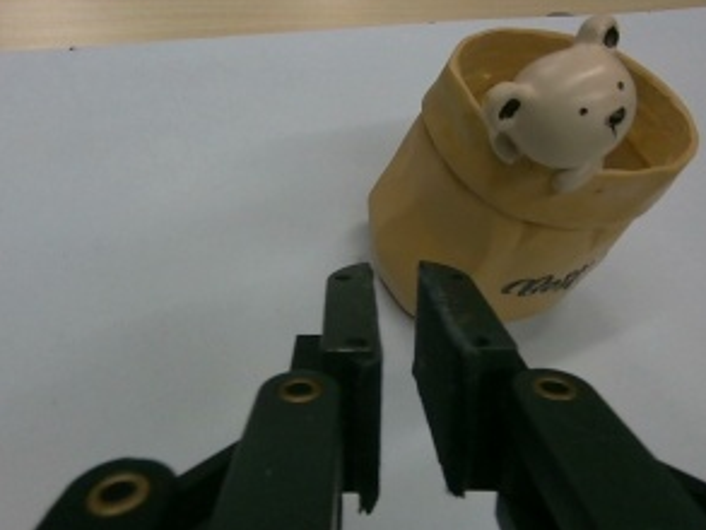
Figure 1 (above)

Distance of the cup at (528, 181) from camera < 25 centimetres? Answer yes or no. Yes.
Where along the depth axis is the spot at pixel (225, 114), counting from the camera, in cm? 23.4 centimetres.
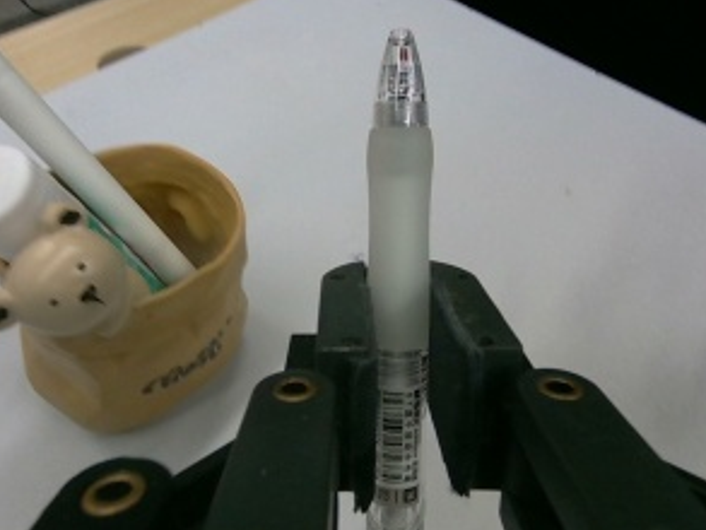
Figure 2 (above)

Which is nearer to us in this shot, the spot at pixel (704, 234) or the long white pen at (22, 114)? The long white pen at (22, 114).
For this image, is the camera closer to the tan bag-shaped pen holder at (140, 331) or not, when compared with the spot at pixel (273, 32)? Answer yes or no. Yes.
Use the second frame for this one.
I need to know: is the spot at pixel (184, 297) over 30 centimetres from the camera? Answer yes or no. No.
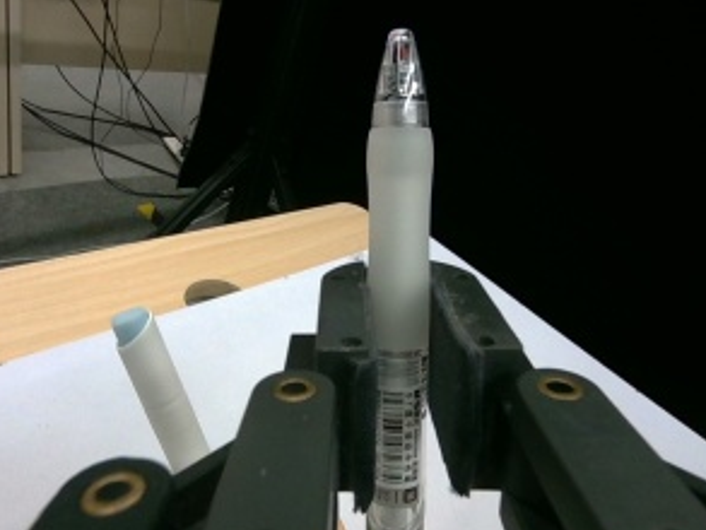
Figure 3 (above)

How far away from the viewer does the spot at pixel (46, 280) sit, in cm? 35.4 centimetres.
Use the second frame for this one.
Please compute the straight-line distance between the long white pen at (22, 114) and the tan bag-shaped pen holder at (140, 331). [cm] 7.1 centimetres.
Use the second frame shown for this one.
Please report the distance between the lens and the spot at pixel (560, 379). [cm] 7.0 centimetres.
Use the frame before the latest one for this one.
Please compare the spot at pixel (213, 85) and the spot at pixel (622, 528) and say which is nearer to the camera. The spot at pixel (622, 528).
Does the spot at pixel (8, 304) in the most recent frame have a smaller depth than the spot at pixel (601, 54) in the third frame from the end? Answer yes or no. No.
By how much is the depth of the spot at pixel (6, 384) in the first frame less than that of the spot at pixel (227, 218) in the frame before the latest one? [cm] 3.7 centimetres.
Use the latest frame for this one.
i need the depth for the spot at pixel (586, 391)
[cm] 7.0 centimetres.
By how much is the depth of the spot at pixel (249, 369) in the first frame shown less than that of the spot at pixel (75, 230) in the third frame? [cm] 124.5 centimetres.
